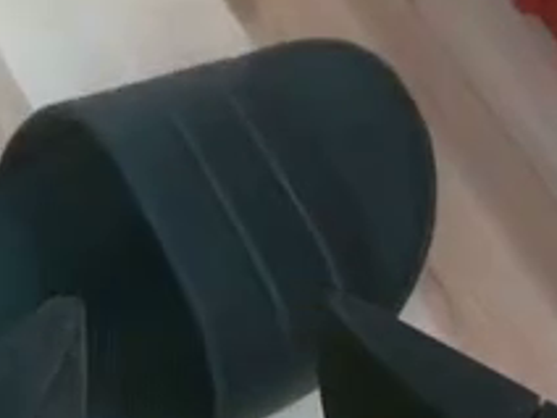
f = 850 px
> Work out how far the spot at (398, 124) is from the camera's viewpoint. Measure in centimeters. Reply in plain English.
Roughly 28 centimetres from the viewpoint.
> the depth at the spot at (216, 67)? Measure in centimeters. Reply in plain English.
About 25 centimetres.
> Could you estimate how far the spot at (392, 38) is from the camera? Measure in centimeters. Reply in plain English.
That's 34 centimetres.
